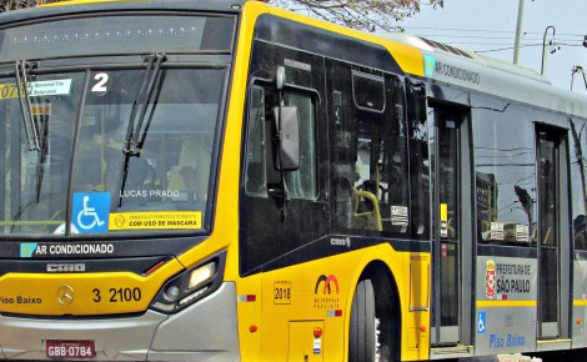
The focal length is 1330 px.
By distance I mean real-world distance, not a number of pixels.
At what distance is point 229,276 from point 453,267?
4377 mm

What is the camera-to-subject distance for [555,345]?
52.8 ft

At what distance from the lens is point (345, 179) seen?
1201 cm

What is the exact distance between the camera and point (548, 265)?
16.1m

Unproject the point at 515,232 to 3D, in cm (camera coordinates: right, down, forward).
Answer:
(254, 59, 1526)

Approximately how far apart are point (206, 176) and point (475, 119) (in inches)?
198

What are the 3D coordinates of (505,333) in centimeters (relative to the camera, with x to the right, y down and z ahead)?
(237, 171, 1486)

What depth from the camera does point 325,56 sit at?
11940 mm

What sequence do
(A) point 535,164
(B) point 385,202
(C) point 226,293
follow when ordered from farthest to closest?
(A) point 535,164
(B) point 385,202
(C) point 226,293

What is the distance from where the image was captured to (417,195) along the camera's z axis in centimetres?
1324

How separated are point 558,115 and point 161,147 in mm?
7613

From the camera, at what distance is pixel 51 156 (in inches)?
423

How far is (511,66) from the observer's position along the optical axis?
16.4 meters

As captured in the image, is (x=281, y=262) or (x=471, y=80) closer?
(x=281, y=262)

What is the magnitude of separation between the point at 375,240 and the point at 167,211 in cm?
270

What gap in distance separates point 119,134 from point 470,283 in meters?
5.09

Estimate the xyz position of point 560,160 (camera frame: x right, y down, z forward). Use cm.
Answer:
(334, -26, 1667)

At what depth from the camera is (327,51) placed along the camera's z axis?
12.0 m

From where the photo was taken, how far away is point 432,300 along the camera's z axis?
1343cm

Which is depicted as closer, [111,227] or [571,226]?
[111,227]

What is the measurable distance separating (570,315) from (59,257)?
812 centimetres

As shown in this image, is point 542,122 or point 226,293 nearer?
point 226,293

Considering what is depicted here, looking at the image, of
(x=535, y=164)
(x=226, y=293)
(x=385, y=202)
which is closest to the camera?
(x=226, y=293)
